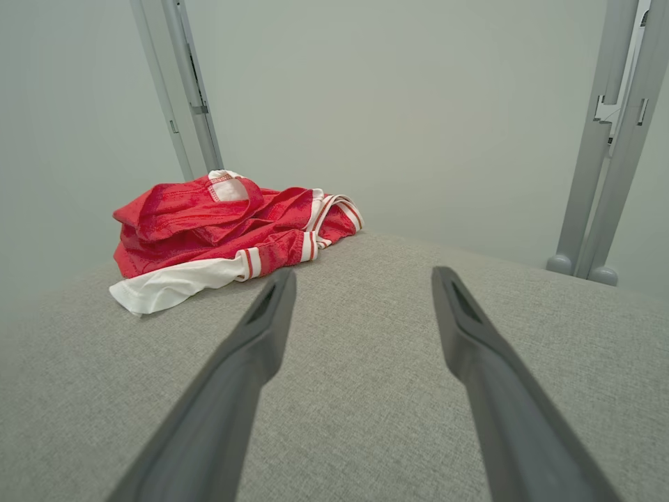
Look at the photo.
Input: Depth to the point at <196, 86>, please. A rough figure will do. Say it as you would aloud.
Output: One hundred three centimetres
Input: Camera-to-point at <115, 362> range? A rough figure will do. Say it as you would aloud.
Output: Twenty-eight centimetres
Input: What distance is there between the point at <196, 86> and the point at <435, 200>? A rough figure will do. Say it as you would aloud.
Output: Eighty centimetres
Input: Not the pixel distance, the real one: how far is the point at <120, 253> from the point at <115, 362>? A rough figure will do. Say it as you would aloud.
Output: Sixteen centimetres
Input: distance from the point at <435, 84> to the point at <417, 72>? A rough figure will do. Say it as you would aloud.
Output: Four centimetres
